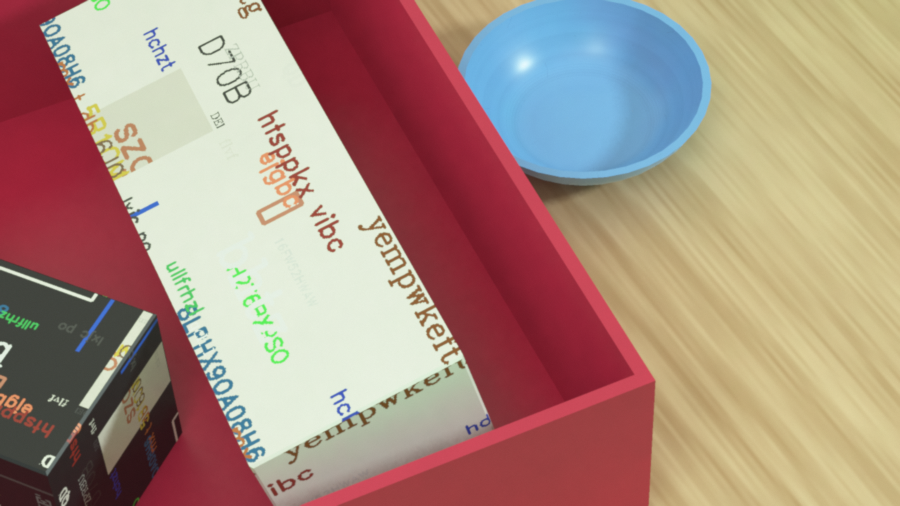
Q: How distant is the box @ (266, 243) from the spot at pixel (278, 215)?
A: About 0.011 m
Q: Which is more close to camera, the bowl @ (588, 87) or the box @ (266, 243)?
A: The box
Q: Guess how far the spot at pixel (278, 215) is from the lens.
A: About 0.714 m
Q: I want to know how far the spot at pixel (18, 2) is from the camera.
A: About 0.809 m
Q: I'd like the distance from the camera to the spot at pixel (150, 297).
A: About 0.792 m
